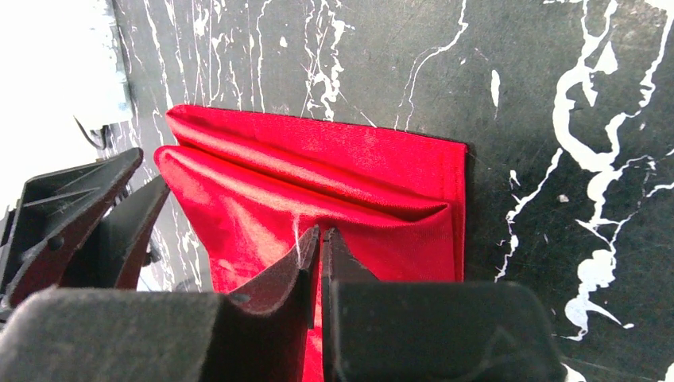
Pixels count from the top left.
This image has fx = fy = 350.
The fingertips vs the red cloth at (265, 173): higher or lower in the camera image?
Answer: lower
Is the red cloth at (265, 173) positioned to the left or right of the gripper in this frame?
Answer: left
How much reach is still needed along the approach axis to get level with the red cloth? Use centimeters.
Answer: about 5.1 cm
